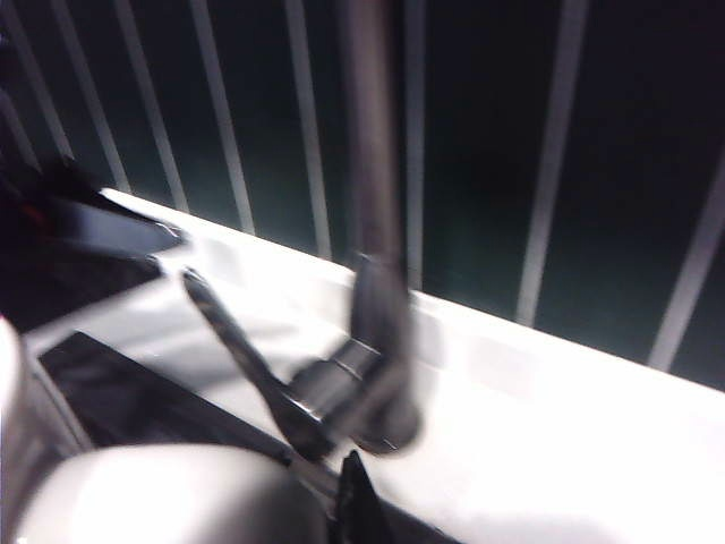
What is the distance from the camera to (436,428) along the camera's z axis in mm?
348

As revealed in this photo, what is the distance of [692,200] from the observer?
247 millimetres

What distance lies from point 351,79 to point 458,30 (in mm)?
90

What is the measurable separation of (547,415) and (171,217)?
0.363m

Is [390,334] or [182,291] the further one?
[182,291]

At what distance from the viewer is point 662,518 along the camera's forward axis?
0.957 ft

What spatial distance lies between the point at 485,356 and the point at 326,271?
0.429 feet

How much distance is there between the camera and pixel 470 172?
30.5cm

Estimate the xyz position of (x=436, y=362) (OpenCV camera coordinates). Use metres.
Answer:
(0.051, 0.068, 0.384)

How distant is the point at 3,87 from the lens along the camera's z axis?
536 millimetres

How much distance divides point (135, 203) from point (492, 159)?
0.373 meters

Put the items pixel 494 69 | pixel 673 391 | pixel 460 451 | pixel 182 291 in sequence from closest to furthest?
pixel 494 69 → pixel 673 391 → pixel 460 451 → pixel 182 291

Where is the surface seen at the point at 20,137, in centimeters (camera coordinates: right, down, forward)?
(-39.2, -14.9, 58.2)

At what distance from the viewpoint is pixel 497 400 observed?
364 mm

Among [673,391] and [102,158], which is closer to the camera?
[673,391]

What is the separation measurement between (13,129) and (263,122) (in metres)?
0.396

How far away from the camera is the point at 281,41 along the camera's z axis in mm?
318

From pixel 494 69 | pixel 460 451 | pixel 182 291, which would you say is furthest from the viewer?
pixel 182 291

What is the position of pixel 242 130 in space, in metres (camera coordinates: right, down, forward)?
(-0.092, -0.102, 0.377)

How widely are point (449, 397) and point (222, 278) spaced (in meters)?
0.218

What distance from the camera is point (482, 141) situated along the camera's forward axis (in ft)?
0.952

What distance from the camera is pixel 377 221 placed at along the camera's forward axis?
0.244 m

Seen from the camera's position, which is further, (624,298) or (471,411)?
(471,411)
